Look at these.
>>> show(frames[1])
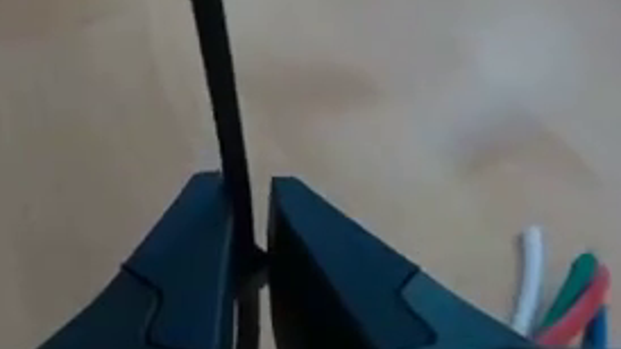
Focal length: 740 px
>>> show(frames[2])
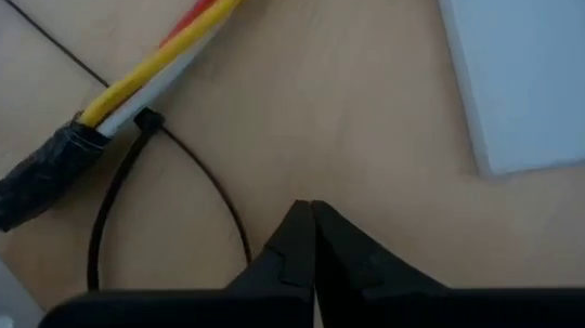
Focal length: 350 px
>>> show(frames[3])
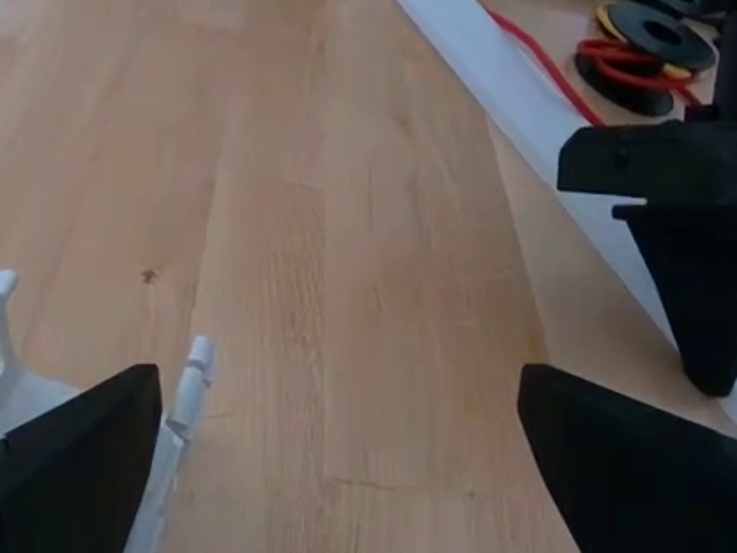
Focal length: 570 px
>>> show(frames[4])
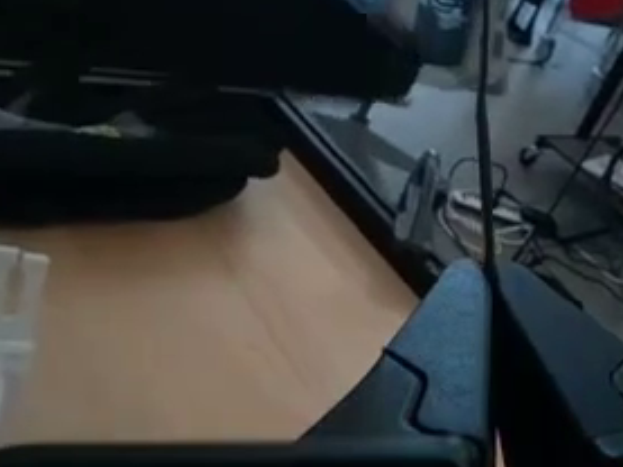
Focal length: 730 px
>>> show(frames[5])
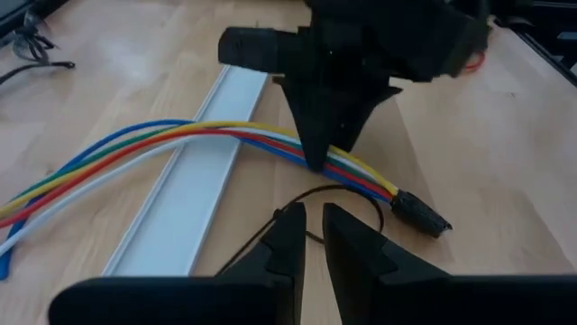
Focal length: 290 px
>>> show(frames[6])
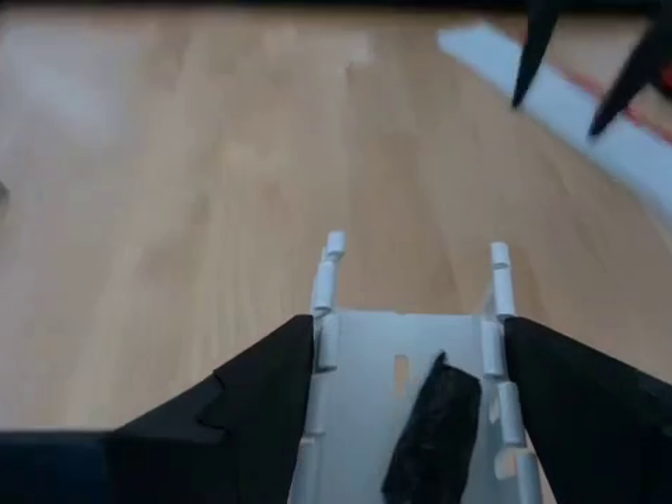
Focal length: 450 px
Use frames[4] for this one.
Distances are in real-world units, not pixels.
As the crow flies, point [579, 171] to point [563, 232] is 54.9cm.
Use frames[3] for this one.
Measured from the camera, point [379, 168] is 24.9cm away.
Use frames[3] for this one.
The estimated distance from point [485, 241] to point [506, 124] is 8.9cm.
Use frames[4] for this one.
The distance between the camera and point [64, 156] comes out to 35.3cm.
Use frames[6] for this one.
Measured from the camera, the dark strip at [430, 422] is 9.4cm away.
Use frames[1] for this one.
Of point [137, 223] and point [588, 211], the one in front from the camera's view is point [137, 223].
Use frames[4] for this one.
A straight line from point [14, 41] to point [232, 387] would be 24.3cm long.
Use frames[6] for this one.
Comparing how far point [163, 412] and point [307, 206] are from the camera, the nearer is point [163, 412].
